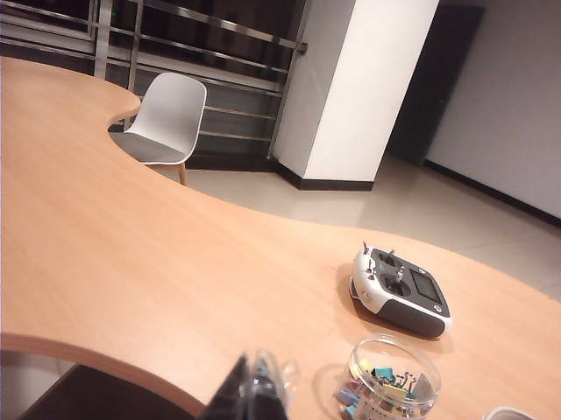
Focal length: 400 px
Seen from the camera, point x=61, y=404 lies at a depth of 672 millimetres.
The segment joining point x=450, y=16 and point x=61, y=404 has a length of 6414 millimetres.
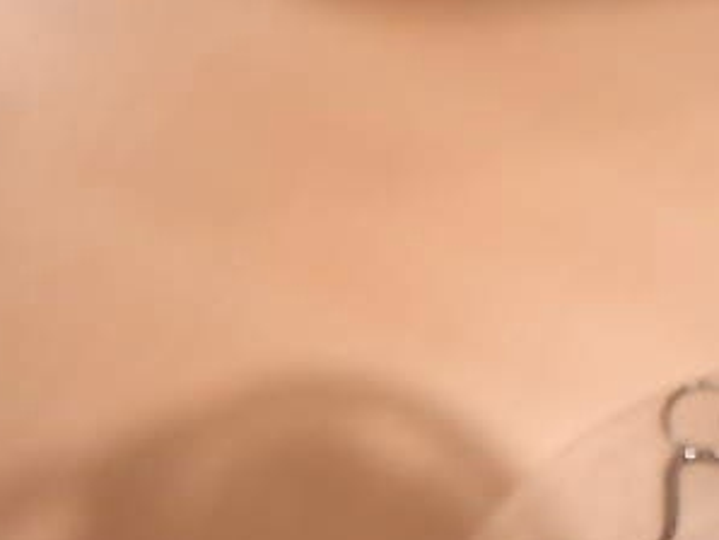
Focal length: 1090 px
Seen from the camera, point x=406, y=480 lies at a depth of 210 millimetres.
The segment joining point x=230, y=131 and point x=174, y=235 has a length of 23 millimetres.
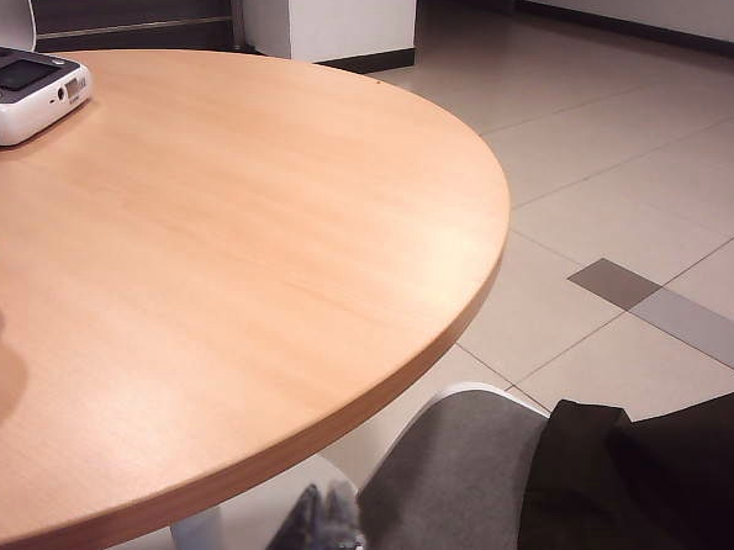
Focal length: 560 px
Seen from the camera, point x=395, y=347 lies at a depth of 319 millimetres.
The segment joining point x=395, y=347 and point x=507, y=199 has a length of 222 millimetres.
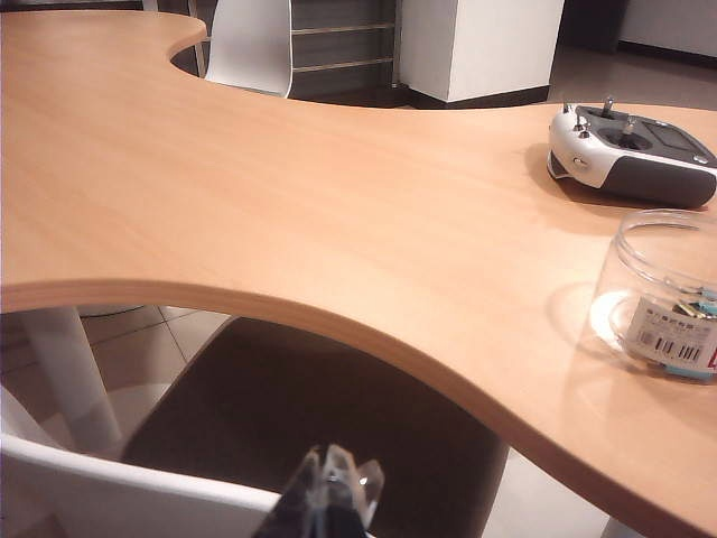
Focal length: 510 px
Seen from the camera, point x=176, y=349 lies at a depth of 1485 millimetres.
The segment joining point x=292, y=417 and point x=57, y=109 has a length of 570 millimetres.
